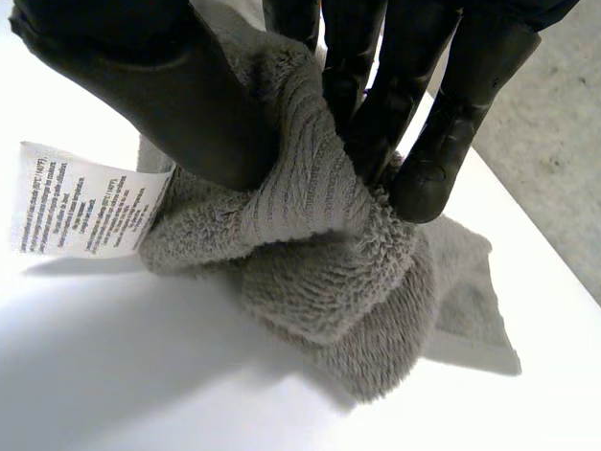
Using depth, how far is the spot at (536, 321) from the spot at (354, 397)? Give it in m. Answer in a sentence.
The actual distance between the spot at (536, 321) and the spot at (354, 397) is close to 0.286 meters.
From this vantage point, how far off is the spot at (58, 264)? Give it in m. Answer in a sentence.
Seen from the camera, the spot at (58, 264) lies at a depth of 0.153 meters.
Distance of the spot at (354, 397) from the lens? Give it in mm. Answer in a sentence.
The depth of the spot at (354, 397) is 191 millimeters.
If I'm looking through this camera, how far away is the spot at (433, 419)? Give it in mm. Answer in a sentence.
The depth of the spot at (433, 419) is 218 millimeters.
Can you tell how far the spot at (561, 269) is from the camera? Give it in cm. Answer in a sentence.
The camera sees the spot at (561, 269) at a depth of 54.5 centimeters.
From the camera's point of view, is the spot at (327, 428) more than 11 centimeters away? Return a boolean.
True
